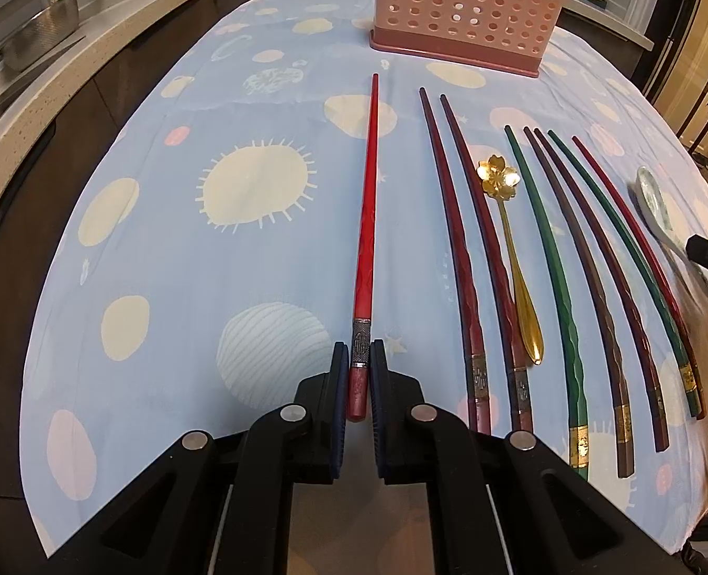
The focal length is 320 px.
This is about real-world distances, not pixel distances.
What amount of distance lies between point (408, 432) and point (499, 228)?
0.409 feet

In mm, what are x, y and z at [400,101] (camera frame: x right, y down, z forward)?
(34, -134, 203)

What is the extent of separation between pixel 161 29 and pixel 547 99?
0.613 m

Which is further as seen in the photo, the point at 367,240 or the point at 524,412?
the point at 367,240

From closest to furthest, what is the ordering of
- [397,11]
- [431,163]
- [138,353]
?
[138,353], [431,163], [397,11]

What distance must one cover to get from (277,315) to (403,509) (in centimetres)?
9.5

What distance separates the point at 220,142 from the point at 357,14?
29.2 centimetres

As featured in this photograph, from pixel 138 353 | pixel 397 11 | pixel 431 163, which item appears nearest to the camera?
pixel 138 353

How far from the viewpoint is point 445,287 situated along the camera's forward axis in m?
0.142

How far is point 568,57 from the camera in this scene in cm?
30.0

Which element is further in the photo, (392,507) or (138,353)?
(138,353)

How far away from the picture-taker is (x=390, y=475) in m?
0.066

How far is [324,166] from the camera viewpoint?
0.172 m

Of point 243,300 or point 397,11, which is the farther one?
point 397,11

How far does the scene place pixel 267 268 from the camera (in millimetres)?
144

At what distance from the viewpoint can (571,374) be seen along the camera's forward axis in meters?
0.122

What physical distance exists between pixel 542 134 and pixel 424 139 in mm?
103

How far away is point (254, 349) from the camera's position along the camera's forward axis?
0.419 feet

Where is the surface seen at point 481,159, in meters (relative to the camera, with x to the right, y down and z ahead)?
(0.080, -0.079, 0.179)

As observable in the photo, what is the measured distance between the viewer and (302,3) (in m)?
0.326

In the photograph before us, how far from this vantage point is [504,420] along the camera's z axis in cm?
11.6

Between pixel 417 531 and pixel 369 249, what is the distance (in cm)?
12.5

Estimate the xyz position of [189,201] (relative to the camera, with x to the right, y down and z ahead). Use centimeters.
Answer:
(-9.4, -4.8, 16.1)
